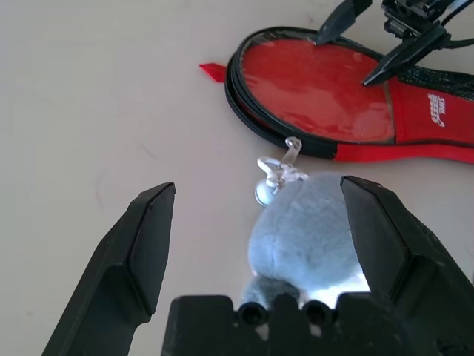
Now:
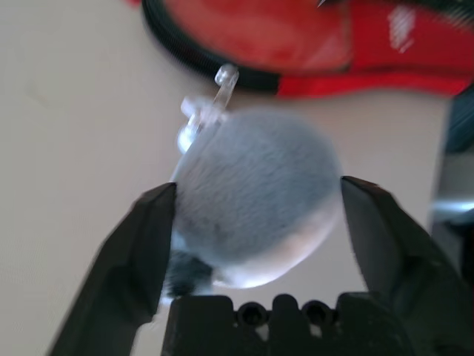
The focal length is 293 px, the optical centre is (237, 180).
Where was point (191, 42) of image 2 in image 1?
[264, 116]
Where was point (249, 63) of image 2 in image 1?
[312, 133]
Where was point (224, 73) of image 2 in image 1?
[291, 140]
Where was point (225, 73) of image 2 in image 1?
[291, 140]
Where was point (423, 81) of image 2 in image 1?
[463, 151]
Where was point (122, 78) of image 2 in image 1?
[210, 143]
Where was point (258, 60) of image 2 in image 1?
[319, 131]
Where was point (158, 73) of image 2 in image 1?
[237, 139]
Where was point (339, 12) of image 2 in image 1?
[384, 91]
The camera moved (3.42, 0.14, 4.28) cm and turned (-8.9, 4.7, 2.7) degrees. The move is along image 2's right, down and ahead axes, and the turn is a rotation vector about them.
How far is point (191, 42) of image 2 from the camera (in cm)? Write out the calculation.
Match in image 1: (264, 116)
Lens distortion: small
Corrected for the turn = (264, 116) rotated by (8.9, -4.7, -2.7) degrees = (236, 66)
Parallax in x = 236 − 191 = 45 px
Pixels from centre = 236 − 237 = -1 px
Depth = (focal length × move right − pixels from centre × move ahead) ÷ parallax = (293 × 3.42 − (-1) × 4.28) ÷ 45 = (1002.06 − (-4.28)) ÷ 45 = 1006.34 ÷ 45 = 22.4 cm
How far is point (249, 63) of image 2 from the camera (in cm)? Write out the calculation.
Match in image 1: (312, 133)
Lens distortion: small
Corrected for the turn = (312, 133) rotated by (8.9, -4.7, -2.7) degrees = (286, 83)
Parallax in x = 286 − 249 = 37 px
Pixels from centre = 286 − 237 = 49 px
Depth = (focal length × move right − pixels from centre × move ahead) ÷ parallax = (293 × 3.42 − 49 × 4.28) ÷ 37 = (1002.06 − 209.72) ÷ 37 = 792.34 ÷ 37 = 21.4 cm
